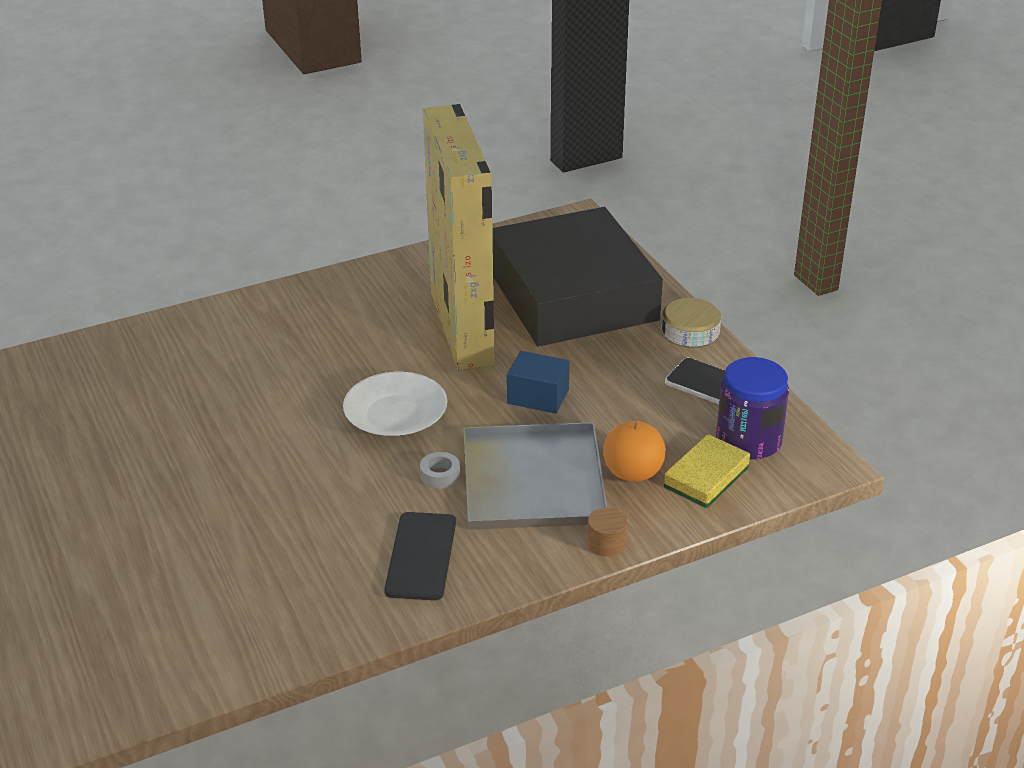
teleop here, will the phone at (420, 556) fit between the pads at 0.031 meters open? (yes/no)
No.
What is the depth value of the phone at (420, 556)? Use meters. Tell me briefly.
Close to 1.83 meters.
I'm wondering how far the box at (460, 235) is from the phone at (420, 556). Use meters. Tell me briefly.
0.45 meters or so.
